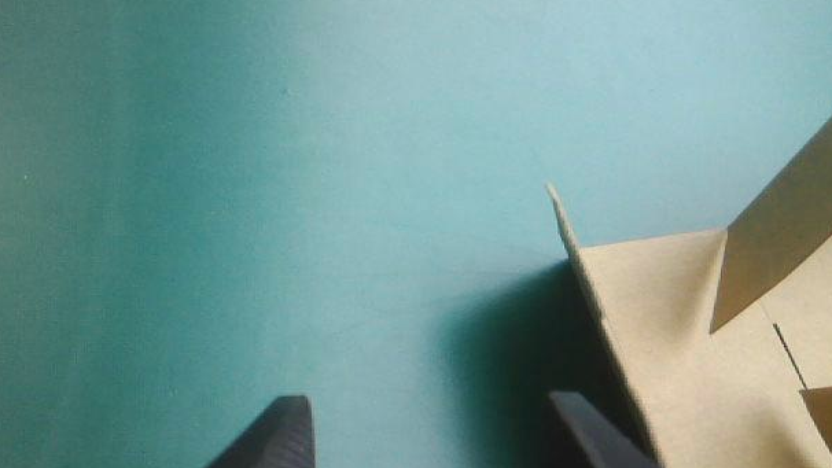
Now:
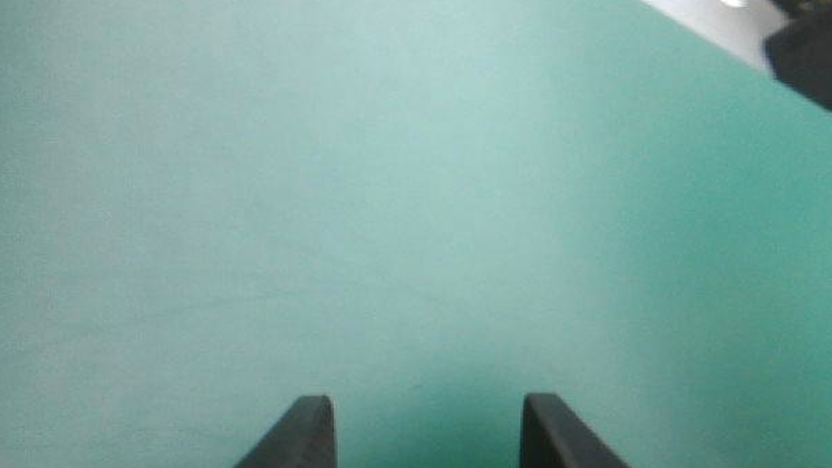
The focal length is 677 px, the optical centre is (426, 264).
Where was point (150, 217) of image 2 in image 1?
[431, 231]
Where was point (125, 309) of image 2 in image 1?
[417, 299]
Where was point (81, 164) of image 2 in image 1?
[385, 194]
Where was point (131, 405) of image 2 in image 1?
[423, 369]
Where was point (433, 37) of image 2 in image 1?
[666, 54]
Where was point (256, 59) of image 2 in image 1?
[507, 99]
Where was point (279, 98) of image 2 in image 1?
[526, 128]
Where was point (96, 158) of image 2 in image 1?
[394, 189]
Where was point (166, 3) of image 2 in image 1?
[439, 64]
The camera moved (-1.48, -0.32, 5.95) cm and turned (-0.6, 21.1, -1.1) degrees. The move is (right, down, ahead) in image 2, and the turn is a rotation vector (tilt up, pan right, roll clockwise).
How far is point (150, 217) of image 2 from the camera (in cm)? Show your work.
In image 1: (431, 231)
Lens distortion: small
Corrected for the turn = (431, 231) rotated by (0.6, -21.1, 1.1) degrees = (171, 219)
Disparity in x = 171 - 150 = 21 px
Pixels from centre = 171 - 426 = -255 px
Depth = (focal length * move right - pixels from centre * move ahead) / disparity = (677 * (-1.48) - (-255) * 5.95) / 21 = (-1001.96 - (-1517.25)) / 21 = 515.29 / 21 = 24.5 cm
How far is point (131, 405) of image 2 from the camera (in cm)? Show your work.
In image 1: (423, 369)
Lens distortion: small
Corrected for the turn = (423, 369) rotated by (0.6, -21.1, 1.1) degrees = (159, 367)
Disparity in y = 367 - 405 = -38 px
Pixels from centre = 367 - 264 = 103 px
Depth = (focal length * move down - pixels from centre * move ahead) / disparity = (677 * (-0.32) - 103 * 5.95) / (-38) = (-216.64 - 612.85) / (-38) = -829.49 / (-38) = 21.8 cm
